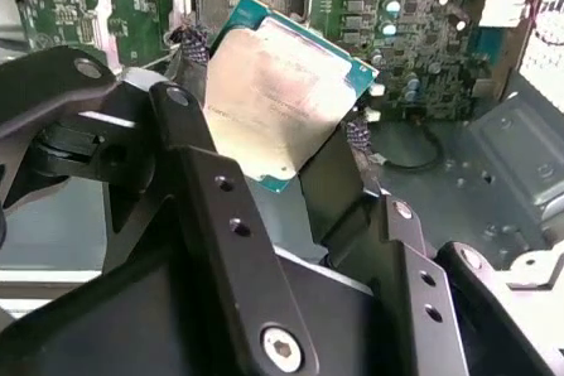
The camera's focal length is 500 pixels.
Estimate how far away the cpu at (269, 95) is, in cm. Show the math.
Real size ≈ 4.2 cm
Edges: (209, 58), (329, 133)
Size in pixels = √((329 - 209)² + (133 - 58)²) = 142 px
Distance from the camera = focal length × real size / size in pixels = 500 × 4.2 / 142 = 14.8 cm
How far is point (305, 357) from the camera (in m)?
0.063
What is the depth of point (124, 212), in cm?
10.8
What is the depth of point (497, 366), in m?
0.093
